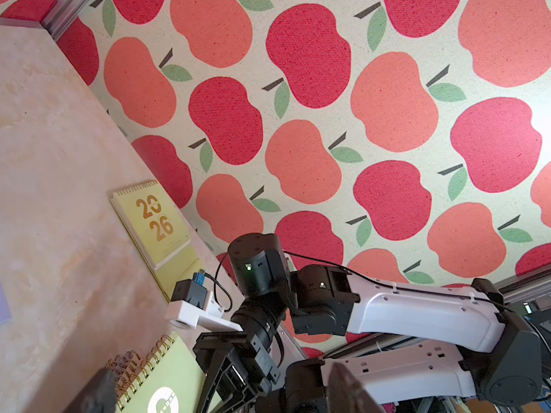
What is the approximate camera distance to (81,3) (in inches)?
23.15

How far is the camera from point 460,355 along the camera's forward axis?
489mm

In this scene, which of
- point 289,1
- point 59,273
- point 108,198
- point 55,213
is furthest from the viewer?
point 289,1

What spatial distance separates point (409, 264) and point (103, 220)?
26.94 inches

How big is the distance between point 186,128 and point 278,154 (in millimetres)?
214

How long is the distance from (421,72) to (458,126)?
0.13 meters

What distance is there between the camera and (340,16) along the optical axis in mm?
623

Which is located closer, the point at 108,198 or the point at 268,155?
the point at 108,198

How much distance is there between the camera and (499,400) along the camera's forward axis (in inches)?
18.49

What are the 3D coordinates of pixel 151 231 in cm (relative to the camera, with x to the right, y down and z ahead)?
(-22.0, 4.1, 54.1)

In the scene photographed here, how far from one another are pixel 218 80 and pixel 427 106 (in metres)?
0.41

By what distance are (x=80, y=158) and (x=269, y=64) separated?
1.307 feet

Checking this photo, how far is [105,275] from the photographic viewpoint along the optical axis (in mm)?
420

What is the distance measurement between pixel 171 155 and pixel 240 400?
20.71 inches

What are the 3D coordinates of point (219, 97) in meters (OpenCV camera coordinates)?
(-0.122, -0.219, 0.676)

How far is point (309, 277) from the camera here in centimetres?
42.2

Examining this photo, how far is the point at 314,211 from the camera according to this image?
774 mm

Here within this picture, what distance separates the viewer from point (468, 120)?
0.70 m

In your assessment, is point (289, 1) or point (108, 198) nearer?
point (108, 198)

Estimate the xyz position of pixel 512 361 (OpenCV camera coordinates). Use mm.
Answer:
(273, 171, 448)

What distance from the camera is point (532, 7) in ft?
2.04

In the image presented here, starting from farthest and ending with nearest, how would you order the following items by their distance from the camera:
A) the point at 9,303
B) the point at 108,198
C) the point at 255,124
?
the point at 255,124 → the point at 108,198 → the point at 9,303

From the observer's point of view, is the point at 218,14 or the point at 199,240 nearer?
the point at 218,14
